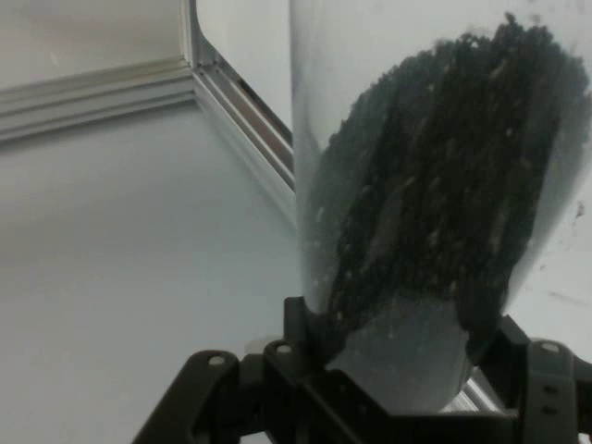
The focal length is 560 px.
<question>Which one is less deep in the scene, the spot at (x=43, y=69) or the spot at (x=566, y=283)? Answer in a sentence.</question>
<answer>For the spot at (x=43, y=69) versus the spot at (x=566, y=283), closer to the camera is the spot at (x=566, y=283).</answer>
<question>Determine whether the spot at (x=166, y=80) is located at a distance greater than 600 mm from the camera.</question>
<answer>yes</answer>
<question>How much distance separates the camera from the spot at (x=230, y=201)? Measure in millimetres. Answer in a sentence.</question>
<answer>The distance from the camera to the spot at (x=230, y=201) is 799 mm.</answer>
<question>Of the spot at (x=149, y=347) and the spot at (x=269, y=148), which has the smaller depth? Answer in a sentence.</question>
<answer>Of the spot at (x=269, y=148) and the spot at (x=149, y=347), the one nearer the lens is the spot at (x=149, y=347).</answer>
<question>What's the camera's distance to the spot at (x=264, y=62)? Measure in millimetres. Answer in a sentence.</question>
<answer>From the viewpoint of this photo, the spot at (x=264, y=62) is 647 mm away.</answer>
